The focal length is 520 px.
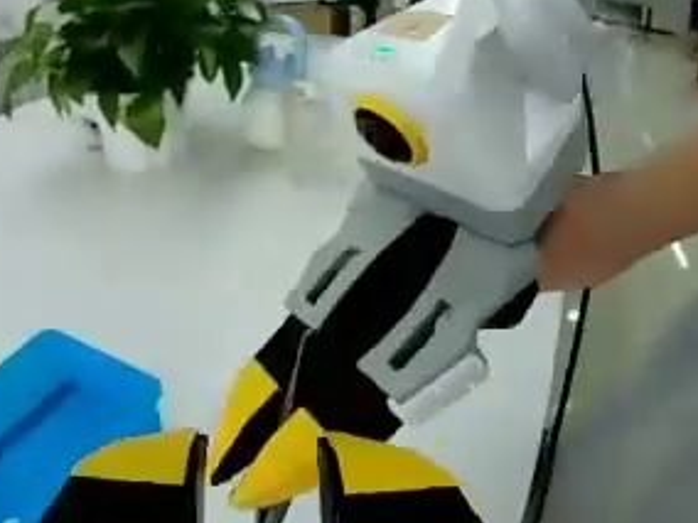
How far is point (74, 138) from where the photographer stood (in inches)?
32.37

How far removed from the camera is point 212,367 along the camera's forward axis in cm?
41.5

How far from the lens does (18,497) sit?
280 millimetres

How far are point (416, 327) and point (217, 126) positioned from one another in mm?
805

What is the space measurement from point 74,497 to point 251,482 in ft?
0.326

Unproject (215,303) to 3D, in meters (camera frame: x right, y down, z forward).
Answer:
(-0.126, 0.042, 0.482)

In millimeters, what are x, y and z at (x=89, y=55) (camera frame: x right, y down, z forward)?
(-329, -260, 565)

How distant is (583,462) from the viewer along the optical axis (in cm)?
31.0

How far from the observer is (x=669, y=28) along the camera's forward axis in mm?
4823

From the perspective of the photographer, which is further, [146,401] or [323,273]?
[146,401]

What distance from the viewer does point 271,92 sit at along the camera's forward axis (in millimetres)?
748

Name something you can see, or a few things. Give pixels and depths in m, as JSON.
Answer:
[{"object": "potted plant", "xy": [129, 47], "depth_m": 0.530}]

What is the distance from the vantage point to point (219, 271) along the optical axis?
0.527 metres

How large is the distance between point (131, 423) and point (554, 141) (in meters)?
0.307

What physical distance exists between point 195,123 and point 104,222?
36.1 cm

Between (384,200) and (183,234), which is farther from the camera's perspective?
(183,234)

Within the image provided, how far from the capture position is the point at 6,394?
31.9 centimetres

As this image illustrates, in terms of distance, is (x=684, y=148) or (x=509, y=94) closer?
(x=509, y=94)
